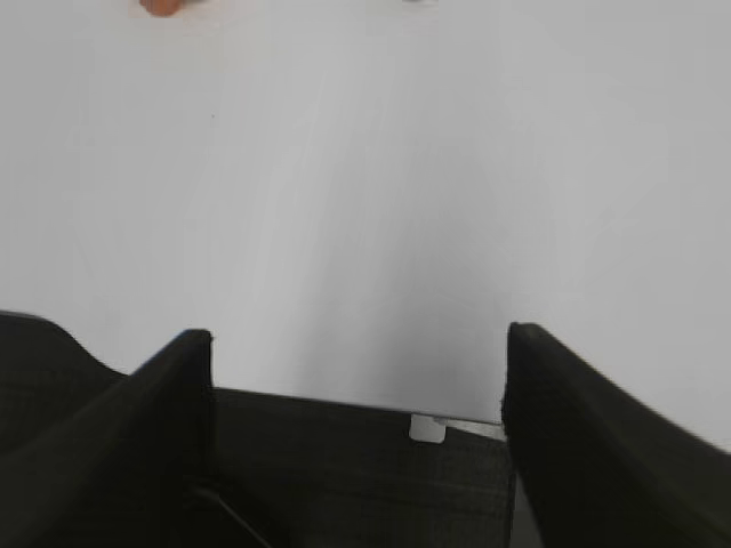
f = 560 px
lens-to-point (222, 380) distance (m) ... 0.281
lens-to-point (149, 35) distance (m) ... 0.338
lens-to-point (27, 61) distance (m) ... 0.326
lens-to-point (291, 483) distance (m) ... 0.897
lens-to-point (302, 19) distance (m) ... 0.350
lens-to-point (122, 328) distance (m) ... 0.285
depth to point (632, 442) (m) ... 0.076
